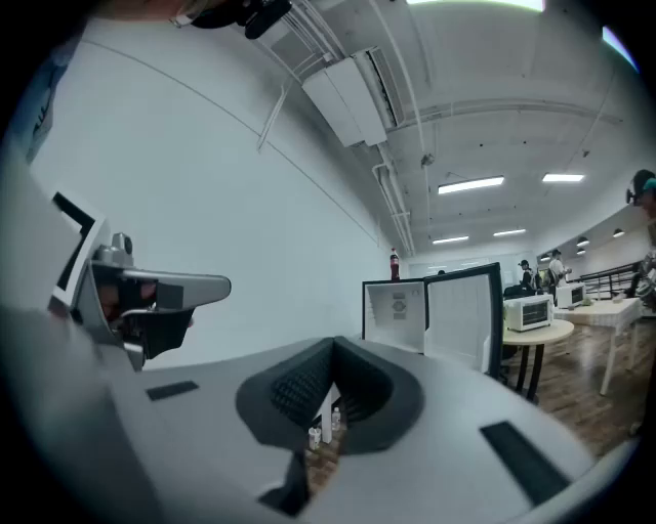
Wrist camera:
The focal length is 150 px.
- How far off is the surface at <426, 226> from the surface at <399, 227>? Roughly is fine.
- About 2.5 m
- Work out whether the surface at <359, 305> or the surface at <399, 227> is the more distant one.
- The surface at <399, 227>
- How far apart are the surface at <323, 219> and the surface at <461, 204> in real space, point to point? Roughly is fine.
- About 4.5 m
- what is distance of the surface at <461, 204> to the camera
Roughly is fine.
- About 3.5 m
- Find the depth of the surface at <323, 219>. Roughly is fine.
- About 1.4 m
